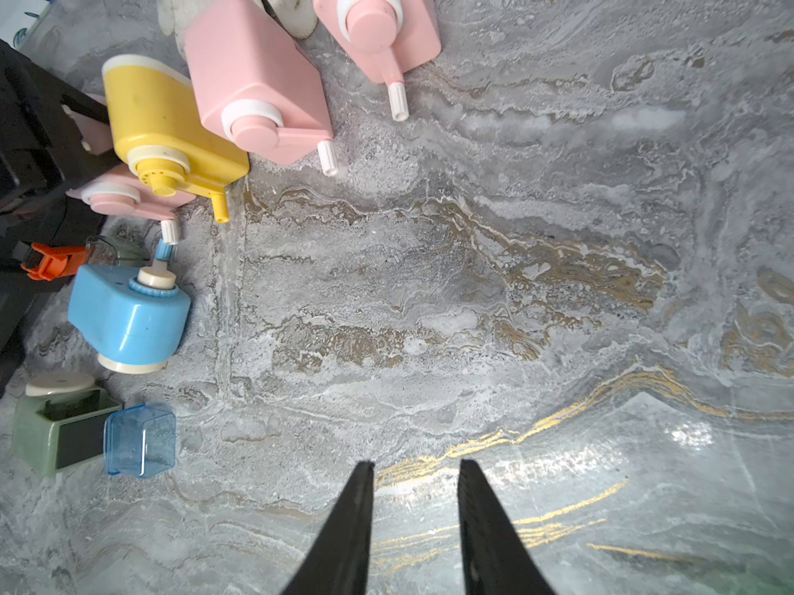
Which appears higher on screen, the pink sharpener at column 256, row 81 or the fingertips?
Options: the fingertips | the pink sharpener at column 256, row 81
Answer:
the pink sharpener at column 256, row 81
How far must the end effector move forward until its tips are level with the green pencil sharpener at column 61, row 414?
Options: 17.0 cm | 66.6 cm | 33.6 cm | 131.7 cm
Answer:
17.0 cm
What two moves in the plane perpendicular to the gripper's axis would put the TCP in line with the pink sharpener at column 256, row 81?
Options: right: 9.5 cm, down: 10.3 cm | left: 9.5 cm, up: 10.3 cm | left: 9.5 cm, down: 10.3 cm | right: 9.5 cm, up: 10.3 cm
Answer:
left: 9.5 cm, up: 10.3 cm
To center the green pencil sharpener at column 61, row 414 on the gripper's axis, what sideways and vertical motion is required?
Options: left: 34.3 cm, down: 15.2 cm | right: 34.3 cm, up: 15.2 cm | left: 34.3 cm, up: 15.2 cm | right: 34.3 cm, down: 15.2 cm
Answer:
left: 34.3 cm, down: 15.2 cm
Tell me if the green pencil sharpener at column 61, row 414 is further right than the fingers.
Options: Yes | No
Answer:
No
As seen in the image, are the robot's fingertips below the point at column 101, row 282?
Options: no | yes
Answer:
yes
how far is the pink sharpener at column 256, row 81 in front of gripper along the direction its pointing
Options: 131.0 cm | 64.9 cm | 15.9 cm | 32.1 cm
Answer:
15.9 cm
